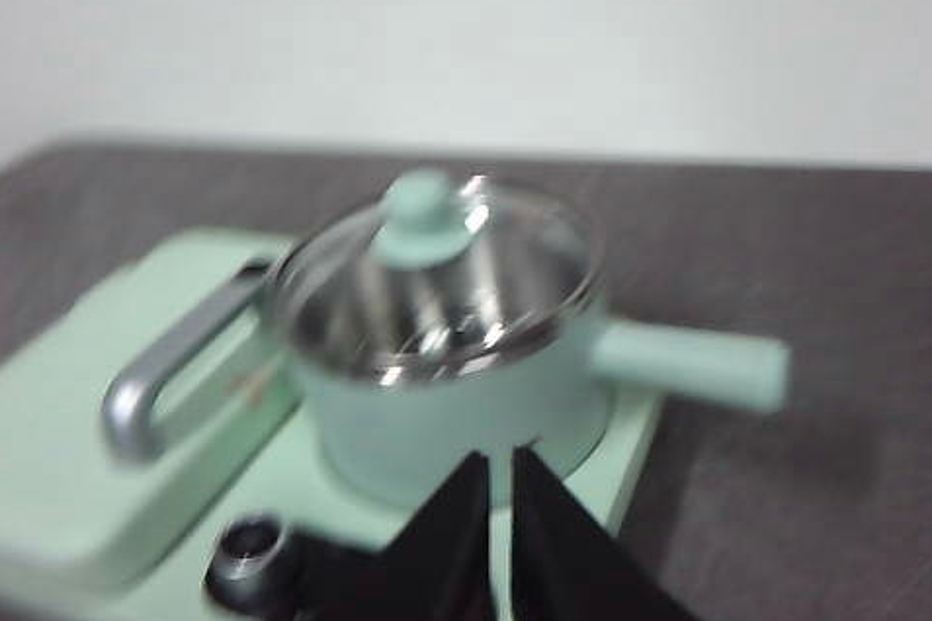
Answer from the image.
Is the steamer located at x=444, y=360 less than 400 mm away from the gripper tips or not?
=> Yes
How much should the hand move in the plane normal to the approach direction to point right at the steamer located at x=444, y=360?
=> Left by 21 mm, down by 90 mm
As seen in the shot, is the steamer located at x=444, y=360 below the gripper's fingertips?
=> No
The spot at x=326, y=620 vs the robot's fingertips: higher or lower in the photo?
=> Lower
